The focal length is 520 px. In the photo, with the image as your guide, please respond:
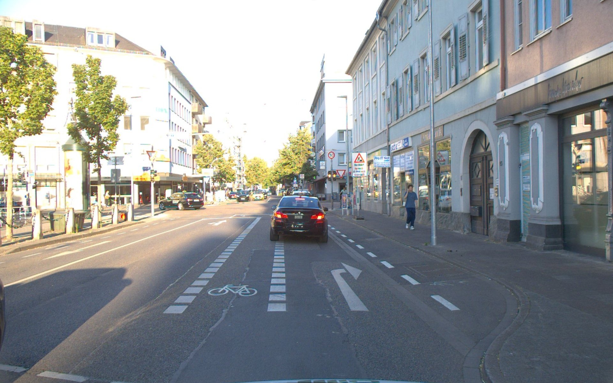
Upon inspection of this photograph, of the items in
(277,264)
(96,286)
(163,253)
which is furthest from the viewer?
(163,253)

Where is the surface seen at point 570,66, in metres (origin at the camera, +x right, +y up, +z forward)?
(5.47, 2.45, 10.90)

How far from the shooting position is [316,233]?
15.8 meters

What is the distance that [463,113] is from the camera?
1751 centimetres

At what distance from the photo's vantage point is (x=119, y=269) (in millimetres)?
10769

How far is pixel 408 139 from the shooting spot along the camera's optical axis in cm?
2463

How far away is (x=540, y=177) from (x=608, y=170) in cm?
219

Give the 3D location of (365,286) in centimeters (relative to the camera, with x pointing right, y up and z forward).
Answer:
(92, -161, 885)

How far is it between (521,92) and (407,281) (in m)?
6.58

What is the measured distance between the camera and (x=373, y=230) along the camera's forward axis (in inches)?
813

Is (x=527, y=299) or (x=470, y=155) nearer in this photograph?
(x=527, y=299)

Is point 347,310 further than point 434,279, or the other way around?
point 434,279

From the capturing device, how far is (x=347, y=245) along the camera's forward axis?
628 inches

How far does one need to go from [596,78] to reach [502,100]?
4.27m

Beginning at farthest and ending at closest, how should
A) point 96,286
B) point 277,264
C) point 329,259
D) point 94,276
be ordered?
point 329,259, point 277,264, point 94,276, point 96,286

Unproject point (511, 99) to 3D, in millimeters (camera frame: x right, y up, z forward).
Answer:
(5309, 2252, 13659)

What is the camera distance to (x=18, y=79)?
19117 mm

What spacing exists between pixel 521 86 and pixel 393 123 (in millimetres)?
15041

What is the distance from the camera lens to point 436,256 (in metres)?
12.0

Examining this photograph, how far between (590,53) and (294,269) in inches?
284

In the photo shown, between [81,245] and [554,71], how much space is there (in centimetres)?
1615

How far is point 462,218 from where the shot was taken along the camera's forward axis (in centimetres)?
1776

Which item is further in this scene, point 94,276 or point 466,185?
point 466,185
